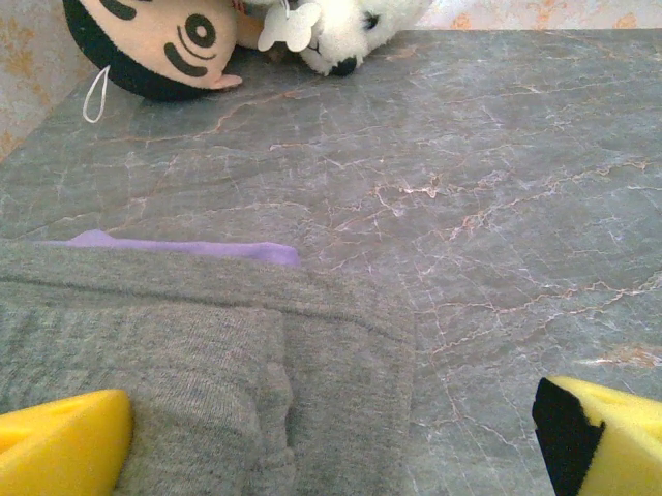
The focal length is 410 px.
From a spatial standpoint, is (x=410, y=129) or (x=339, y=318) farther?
(x=410, y=129)

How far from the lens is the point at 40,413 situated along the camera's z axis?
7.8 cm

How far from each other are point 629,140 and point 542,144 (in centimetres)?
5.3

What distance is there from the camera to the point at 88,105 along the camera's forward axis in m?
0.326

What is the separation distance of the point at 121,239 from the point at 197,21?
0.162 meters

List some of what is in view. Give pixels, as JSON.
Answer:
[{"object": "lilac-purple shirt", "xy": [187, 249]}, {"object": "dark grey-olive shirt", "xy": [196, 372]}]

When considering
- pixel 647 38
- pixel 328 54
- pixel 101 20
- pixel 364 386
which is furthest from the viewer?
pixel 647 38

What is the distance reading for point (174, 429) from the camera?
96 millimetres

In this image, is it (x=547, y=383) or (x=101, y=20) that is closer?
(x=547, y=383)

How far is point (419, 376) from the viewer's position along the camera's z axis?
168 mm

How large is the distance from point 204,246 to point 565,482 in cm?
18.3

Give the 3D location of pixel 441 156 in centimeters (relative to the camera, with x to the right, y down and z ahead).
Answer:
(7.2, -5.8, 25.5)

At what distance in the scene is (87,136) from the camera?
29.8cm

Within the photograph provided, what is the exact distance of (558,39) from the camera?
1.116 ft

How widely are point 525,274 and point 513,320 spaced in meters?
0.028

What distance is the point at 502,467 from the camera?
145 millimetres

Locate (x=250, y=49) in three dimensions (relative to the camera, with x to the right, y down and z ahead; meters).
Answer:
(-0.068, -0.181, 0.365)

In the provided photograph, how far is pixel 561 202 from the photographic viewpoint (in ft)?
0.736
